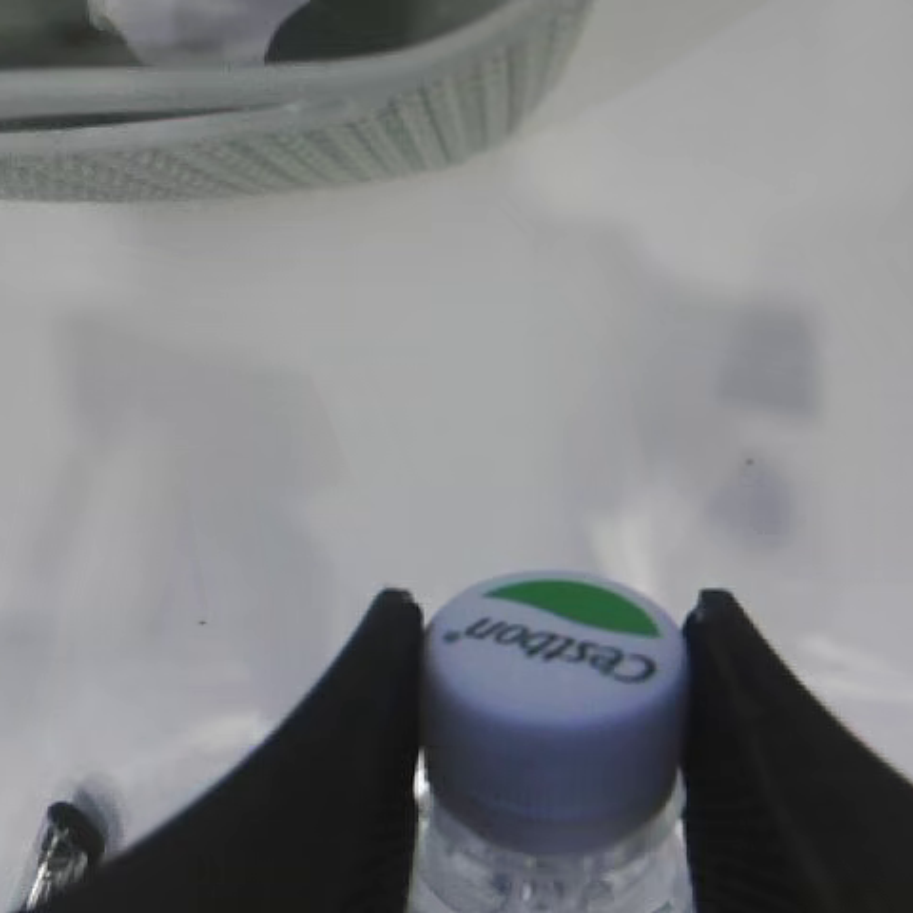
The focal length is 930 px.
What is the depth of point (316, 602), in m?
0.202
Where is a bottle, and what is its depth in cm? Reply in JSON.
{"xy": [556, 674], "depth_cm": 9.7}
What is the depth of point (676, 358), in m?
0.201
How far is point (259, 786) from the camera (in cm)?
7.5
